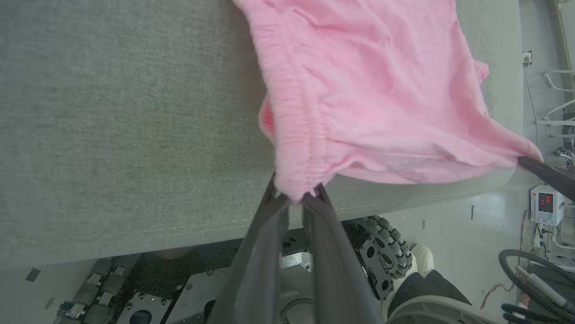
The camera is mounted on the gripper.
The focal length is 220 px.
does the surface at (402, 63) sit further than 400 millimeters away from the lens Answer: no
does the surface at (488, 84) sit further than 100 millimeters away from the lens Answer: yes
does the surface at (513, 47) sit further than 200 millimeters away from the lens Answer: yes
